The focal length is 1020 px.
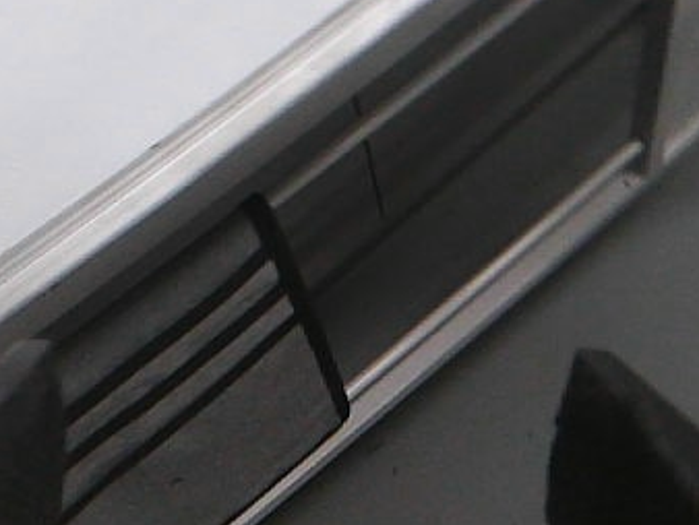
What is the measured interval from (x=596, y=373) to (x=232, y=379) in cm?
44.0

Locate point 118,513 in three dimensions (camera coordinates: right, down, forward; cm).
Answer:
(-12.0, 12.9, 55.1)

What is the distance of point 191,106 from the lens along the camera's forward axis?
1.133 feet

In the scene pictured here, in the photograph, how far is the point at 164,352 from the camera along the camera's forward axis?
1.563 feet

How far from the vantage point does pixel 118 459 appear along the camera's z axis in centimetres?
51.4

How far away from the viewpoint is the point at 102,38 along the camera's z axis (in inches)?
12.75

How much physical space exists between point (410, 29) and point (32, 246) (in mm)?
162

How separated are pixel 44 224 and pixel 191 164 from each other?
0.053m

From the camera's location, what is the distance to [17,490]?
0.329 feet

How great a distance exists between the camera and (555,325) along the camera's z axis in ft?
3.769

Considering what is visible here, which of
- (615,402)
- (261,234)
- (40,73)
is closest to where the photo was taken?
(615,402)

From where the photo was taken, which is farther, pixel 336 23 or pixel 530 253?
pixel 530 253

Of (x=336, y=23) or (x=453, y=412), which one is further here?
(x=453, y=412)

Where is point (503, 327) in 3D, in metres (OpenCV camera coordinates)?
(0.170, 0.070, 1.155)

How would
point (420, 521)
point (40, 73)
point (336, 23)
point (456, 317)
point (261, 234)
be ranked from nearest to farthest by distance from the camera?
point (40, 73) < point (336, 23) < point (261, 234) < point (456, 317) < point (420, 521)

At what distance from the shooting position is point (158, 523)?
1.949ft

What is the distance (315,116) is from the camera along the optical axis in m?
0.387

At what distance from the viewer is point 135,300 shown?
44.0cm

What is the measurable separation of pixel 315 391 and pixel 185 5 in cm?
33.4

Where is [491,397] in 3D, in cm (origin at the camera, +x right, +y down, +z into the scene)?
(15.0, 14.1, 112.1)

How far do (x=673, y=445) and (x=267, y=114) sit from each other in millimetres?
276

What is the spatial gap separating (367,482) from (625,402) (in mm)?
1016
